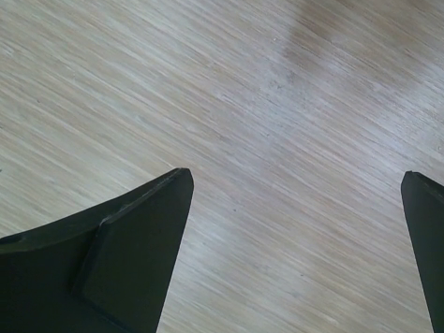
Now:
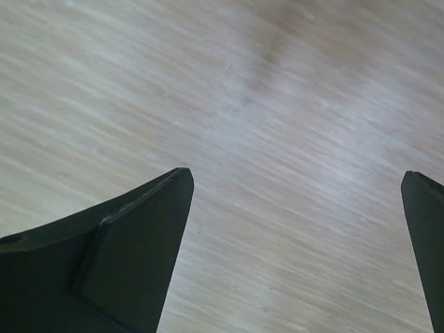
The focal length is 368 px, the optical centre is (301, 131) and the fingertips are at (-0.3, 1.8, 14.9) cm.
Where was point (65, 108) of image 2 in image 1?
[112, 72]
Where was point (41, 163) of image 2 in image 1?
[87, 125]
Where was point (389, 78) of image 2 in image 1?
out of view
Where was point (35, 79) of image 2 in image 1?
[84, 41]
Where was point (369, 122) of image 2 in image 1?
[424, 110]
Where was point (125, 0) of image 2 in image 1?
out of view
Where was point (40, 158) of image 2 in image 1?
[87, 121]
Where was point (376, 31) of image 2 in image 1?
[443, 7]
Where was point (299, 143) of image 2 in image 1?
[344, 127]
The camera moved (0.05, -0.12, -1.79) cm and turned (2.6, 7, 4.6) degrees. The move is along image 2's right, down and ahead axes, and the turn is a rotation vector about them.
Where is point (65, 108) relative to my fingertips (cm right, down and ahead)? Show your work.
Match in image 1: (112, 72)
Lens distortion: small
With the camera's turn undone = (112, 72) rotated by (-2.6, -7, -4.6) degrees = (48, 103)
Parallax in x = 48 - 65 = -17 px
Pixels from centre = 48 - 301 = -253 px
Depth = (focal length * move right - pixels from centre * move ahead) / parallax = (368 * 0.05 - (-253) * (-1.79)) / (-17) = (18.4 - 452.87) / (-17) = -434.47 / (-17) = 25.6 cm
Right of the camera ≈ -16.6 cm
Down from the camera ≈ -1.7 cm
Offset = (right, down, depth) - fingertips = (-16.6, -1.7, 25.6) - (-0.3, 1.8, 14.9) = (-16.3, -3.5, 10.7) cm
Between the fingers? no
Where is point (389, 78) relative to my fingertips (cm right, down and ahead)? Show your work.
Match in image 1: out of view, so can't triangulate
Depth by eye ≈ 24.2 cm
Right of the camera = (x - centre x) * depth / focal length = (389 - 301) * 24.2 / 368 = 5.8 cm
Down from the camera = (y - centre y) * depth / focal length = (78 - 131) * 24.2 / 368 = -3.5 cm
Offset = (right, down, depth) - fingertips = (5.8, -3.5, 24.2) - (-0.3, 1.8, 14.9) = (6.1, -5.3, 9.3) cm
Between the fingers? no
